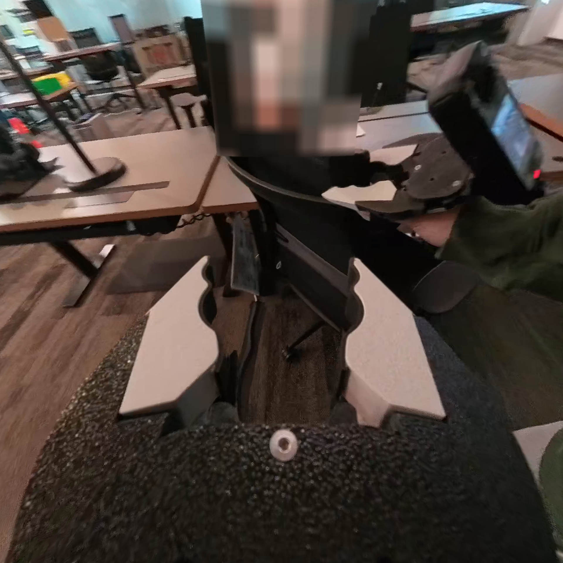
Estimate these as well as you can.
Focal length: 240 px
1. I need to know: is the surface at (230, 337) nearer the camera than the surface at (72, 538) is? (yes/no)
no
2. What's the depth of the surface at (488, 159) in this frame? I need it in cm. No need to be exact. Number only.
17
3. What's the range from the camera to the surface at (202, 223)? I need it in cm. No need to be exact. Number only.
191
